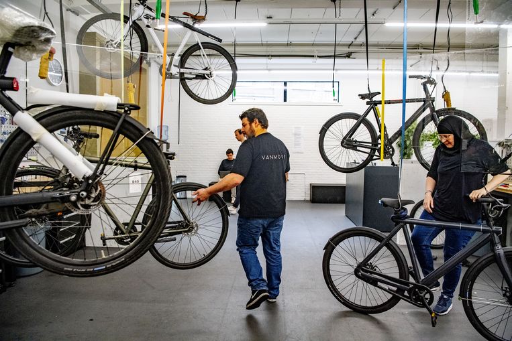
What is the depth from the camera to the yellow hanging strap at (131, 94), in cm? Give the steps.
Edges: (131, 82), (131, 103)
Real size across the view ≈ 19.4 cm
Size in pixels = 103 - 82 = 21 px
Focal length ≈ 350 px
Depth = focal length · real size / size in pixels = 350 · 19.4 / 21 = 323.3 cm
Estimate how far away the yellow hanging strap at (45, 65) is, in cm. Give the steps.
Edges: (51, 47), (41, 79)
Real size across the view ≈ 16.8 cm
Size in pixels = √((51 - 41)² + (79 - 47)²) = 34 px
Depth = focal length · real size / size in pixels = 350 · 16.8 / 34 = 172.9 cm
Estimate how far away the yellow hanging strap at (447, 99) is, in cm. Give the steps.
Edges: (445, 90), (447, 107)
Real size across the view ≈ 18.0 cm
Size in pixels = √((447 - 445)² + (107 - 90)²) = 17 px
Depth = focal length · real size / size in pixels = 350 · 18.0 / 17 = 370.6 cm
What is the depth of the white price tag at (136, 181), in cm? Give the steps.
Edges: (134, 171), (135, 193)
Real size across the view ≈ 26.7 cm
Size in pixels = √((135 - 134)² + (193 - 171)²) = 22 px
Depth = focal length · real size / size in pixels = 350 · 26.7 / 22 = 424.8 cm
